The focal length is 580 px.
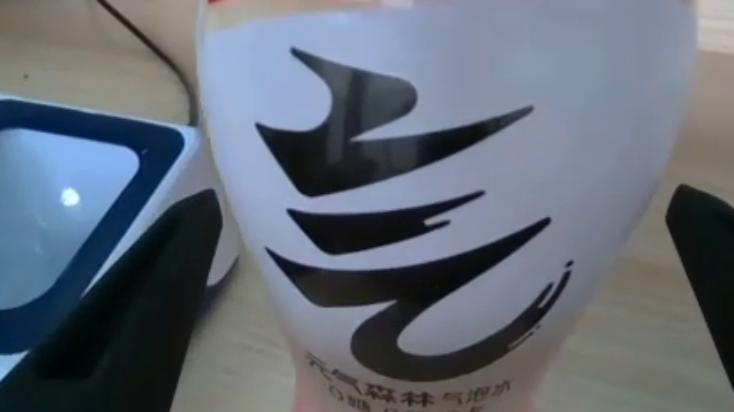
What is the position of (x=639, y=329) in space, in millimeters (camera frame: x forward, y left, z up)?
(227, -113, -51)

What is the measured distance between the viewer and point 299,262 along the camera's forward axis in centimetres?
7.1

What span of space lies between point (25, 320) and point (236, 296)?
9.3 cm

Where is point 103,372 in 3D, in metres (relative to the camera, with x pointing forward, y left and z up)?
(0.078, 0.035, -0.022)

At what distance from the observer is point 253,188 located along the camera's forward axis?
68 mm

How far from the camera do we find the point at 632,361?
0.711 feet

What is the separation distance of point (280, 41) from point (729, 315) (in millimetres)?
86

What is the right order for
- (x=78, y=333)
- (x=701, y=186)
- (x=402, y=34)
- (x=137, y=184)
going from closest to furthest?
(x=402, y=34) → (x=78, y=333) → (x=137, y=184) → (x=701, y=186)

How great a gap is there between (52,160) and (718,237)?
203mm

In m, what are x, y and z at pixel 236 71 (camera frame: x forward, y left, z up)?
(0.062, 0.014, 0.014)

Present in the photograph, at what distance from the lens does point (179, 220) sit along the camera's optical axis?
4.28 inches

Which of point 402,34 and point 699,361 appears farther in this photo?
point 699,361

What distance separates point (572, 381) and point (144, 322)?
0.174m

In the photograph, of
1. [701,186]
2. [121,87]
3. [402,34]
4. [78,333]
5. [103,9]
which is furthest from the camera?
[103,9]

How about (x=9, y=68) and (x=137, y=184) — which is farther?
(x=9, y=68)

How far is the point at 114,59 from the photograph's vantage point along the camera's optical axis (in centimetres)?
39.5

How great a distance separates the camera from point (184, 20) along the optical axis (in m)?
0.438

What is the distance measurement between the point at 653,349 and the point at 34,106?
0.839ft

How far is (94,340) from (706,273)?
0.103m

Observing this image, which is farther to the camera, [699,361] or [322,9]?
[699,361]

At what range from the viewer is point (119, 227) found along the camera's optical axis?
0.183 m

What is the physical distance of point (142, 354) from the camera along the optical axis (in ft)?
0.282

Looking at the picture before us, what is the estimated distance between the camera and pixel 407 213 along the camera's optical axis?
6.0 cm
